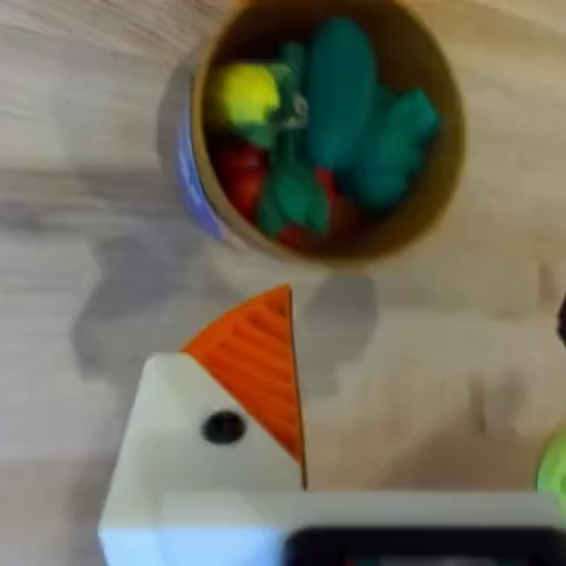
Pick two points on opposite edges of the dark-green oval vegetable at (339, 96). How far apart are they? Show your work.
Real size ≈ 3.4 cm
Edge pixels: (307, 96), (378, 96)
Apparent size = 378 − 307 = 71 px
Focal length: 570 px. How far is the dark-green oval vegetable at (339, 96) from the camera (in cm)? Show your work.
Depth = focal length × real size ÷ apparent size = 570 × 3.4 ÷ 71 = 27.3 cm
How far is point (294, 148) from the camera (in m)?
0.268
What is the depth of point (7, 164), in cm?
29.7
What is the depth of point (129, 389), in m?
0.326
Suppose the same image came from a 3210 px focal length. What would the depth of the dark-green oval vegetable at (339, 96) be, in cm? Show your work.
Depth = focal length × real size ÷ apparent size = 3210 × 3.4 ÷ 71 = 153.7 cm
